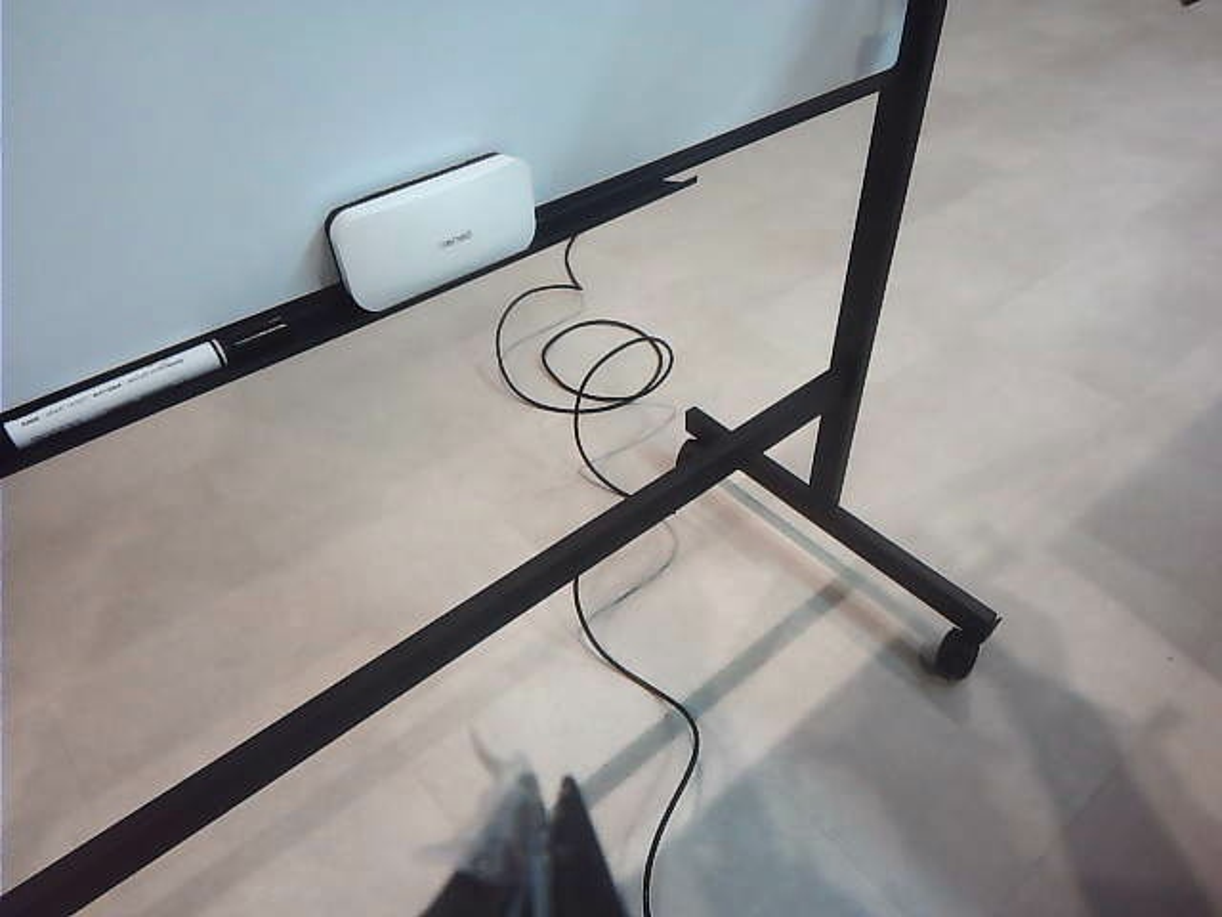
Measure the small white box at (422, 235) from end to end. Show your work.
Real size ≈ 13.0 cm
Edge pixels: (338, 267), (531, 195)
Size in the image = √((531 − 338)² + (267 − 195)²) = 206 px
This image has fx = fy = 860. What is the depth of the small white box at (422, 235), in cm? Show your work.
Depth = focal length × real size / size in the image = 860 × 13.0 / 206 = 54.3 cm
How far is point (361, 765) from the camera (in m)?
1.037
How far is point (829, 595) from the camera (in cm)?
119.2
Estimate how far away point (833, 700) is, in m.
1.075
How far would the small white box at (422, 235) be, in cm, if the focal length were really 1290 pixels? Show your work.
Depth = focal length × real size / size in the image = 1290 × 13.0 / 206 = 81.4 cm
